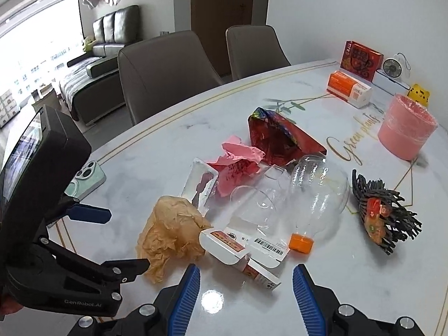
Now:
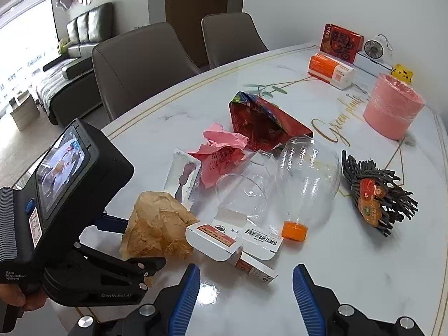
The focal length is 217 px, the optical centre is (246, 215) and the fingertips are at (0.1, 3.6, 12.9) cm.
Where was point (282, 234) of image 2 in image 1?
[289, 245]
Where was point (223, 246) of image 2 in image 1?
[233, 251]
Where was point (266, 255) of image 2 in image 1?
[272, 263]
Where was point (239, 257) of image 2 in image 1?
[247, 263]
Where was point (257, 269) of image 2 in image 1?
[263, 276]
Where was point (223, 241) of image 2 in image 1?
[232, 246]
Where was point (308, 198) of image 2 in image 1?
[317, 213]
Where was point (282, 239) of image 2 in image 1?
[289, 250]
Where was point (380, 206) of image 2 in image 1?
[384, 225]
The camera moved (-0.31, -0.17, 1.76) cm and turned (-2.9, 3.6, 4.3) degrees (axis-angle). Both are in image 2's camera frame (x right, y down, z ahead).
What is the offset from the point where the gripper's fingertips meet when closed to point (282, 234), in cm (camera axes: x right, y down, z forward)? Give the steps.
Match in image 1: (289, 245)
Lens distortion: small
Without the rotation = (289, 245) rotated by (2.9, -3.6, -4.3) degrees = (276, 231)
Parallax in x = 276 − 282 = -6 px, too small to triangulate
Depth ≈ 26.1 cm
Right of the camera ≈ 4.5 cm
Down from the camera ≈ 2.3 cm
From the fingertips = (right, down, depth) − fingertips = (4.5, 2.3, 26.1) − (0.1, 3.6, 12.9) = (4.4, -1.3, 13.2) cm
If I closed now, would that point be between the fingertips? no
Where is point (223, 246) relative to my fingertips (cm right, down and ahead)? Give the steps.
Match in image 1: (233, 251)
Lens distortion: small
Without the rotation = (233, 251) rotated by (2.9, -3.6, -4.3) degrees = (222, 241)
Parallax in y = 241 − 246 = -5 px, too small to triangulate
Depth ≈ 18.6 cm
Right of the camera = (x − centre x) × depth ÷ focal length = (223 − 246) × 18.6 ÷ 217 = -2.0 cm
Down from the camera = (y − centre y) × depth ÷ focal length = (246 − 215) × 18.6 ÷ 217 = 2.7 cm
From the fingertips = (right, down, depth) − fingertips = (-2.0, 2.7, 18.6) − (0.1, 3.6, 12.9) = (-2.1, -0.9, 5.7) cm
If I closed now, would that point be between the fingertips? no
